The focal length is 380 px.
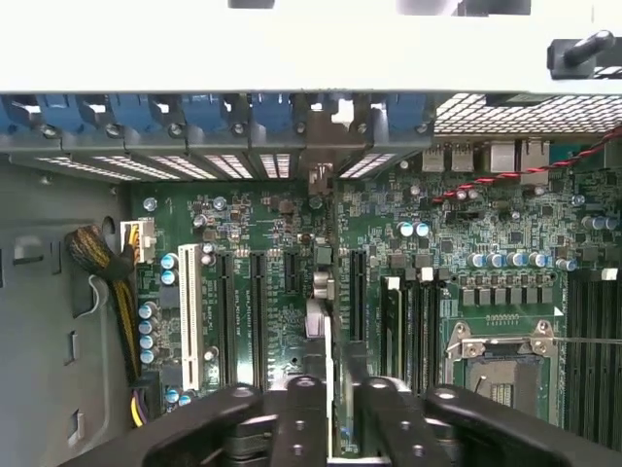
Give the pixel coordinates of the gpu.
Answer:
(326,322)

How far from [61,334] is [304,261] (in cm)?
13.0

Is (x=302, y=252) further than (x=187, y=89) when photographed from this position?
Yes

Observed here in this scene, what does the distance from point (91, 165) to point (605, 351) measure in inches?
12.56

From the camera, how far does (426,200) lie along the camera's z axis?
23.9 centimetres

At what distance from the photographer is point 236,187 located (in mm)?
233

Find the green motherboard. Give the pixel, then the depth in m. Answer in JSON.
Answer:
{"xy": [262, 322], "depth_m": 0.237}

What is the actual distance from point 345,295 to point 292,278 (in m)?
0.035

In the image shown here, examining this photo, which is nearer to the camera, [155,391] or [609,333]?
[155,391]

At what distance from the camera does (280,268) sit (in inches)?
9.33

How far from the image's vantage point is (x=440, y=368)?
9.64 inches

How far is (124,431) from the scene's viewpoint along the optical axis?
0.737 ft

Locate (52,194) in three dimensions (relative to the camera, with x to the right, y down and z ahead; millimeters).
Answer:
(-111, -19, 163)

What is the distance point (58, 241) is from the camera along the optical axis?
16.7cm

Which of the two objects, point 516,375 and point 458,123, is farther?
point 516,375

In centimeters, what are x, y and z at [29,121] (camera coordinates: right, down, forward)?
(-8.7, -3.7, 11.8)

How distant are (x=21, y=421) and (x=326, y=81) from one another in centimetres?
16.4

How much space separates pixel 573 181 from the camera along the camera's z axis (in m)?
0.246

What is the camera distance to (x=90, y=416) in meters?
0.191
